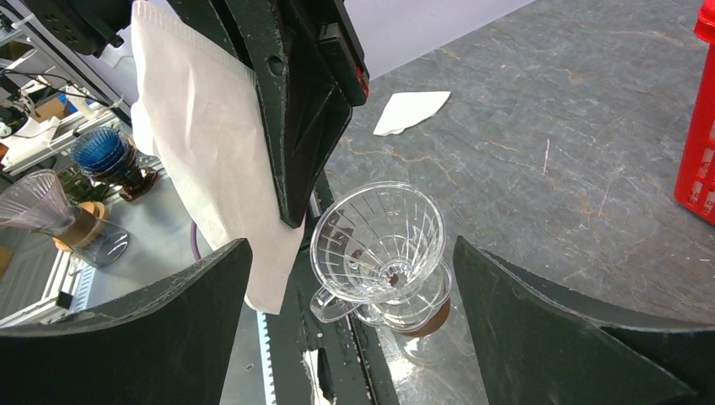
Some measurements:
Of the dripper located at x=352, y=254 and the surface at x=508, y=40, the camera is closer to the dripper located at x=352, y=254.
Measured from the camera, the filter located at x=211, y=161 is 6 inches away.
In the comparison between the surface at x=637, y=28 and the surface at x=694, y=369, the closer to the camera is the surface at x=694, y=369.
